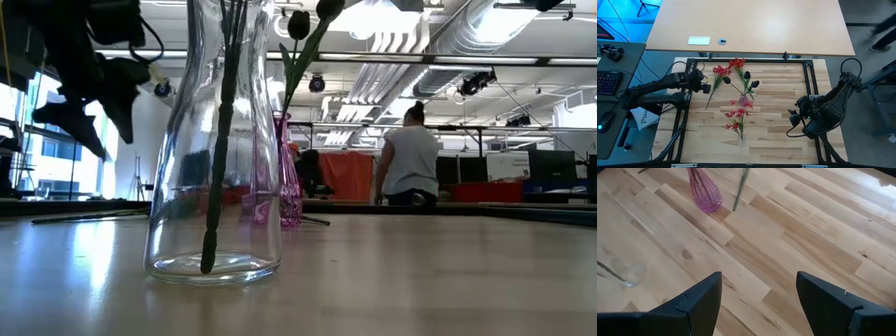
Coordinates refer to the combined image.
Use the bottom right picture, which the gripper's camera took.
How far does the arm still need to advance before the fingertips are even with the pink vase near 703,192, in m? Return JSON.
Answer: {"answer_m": 0.303}
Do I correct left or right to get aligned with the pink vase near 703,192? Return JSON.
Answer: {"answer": "left"}
